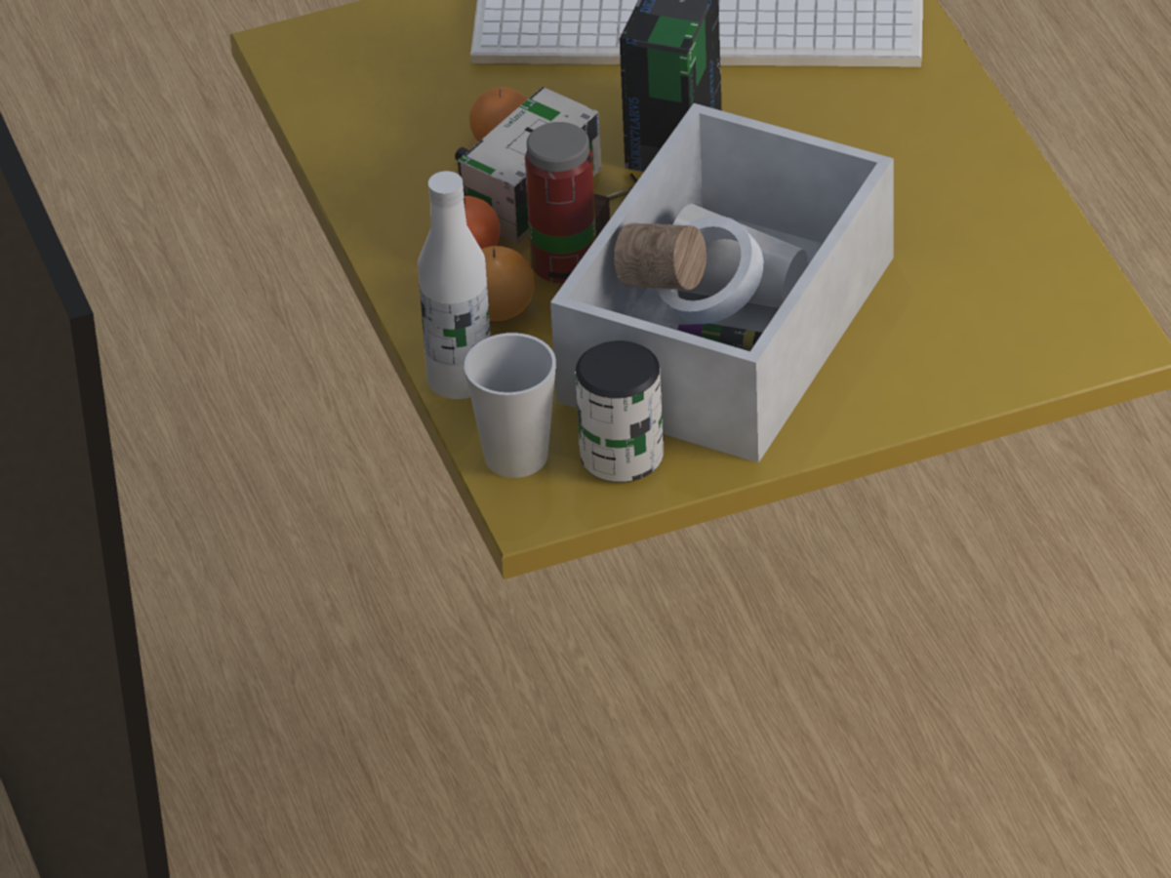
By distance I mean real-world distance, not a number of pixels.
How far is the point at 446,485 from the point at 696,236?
1.234 meters

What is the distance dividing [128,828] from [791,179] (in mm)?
849

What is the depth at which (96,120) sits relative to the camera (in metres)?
6.498

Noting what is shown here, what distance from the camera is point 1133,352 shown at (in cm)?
487.2

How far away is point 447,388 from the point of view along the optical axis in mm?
4856

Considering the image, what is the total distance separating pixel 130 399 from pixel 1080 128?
1.188m

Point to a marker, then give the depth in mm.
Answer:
(722, 334), 4886 mm

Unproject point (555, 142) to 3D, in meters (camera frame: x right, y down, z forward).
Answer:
(-0.027, -0.268, 4.883)

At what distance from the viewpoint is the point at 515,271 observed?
4898mm

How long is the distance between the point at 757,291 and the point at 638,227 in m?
0.134

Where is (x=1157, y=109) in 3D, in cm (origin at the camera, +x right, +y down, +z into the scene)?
(68.3, -39.3, 643.5)

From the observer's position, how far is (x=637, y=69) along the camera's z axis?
499.7 centimetres

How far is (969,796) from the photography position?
18.481 ft

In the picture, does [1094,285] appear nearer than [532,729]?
Yes

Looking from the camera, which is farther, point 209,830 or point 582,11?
point 209,830

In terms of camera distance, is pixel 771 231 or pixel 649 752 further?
pixel 649 752

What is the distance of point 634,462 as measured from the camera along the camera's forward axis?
4.754 metres

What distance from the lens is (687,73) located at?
196.12 inches
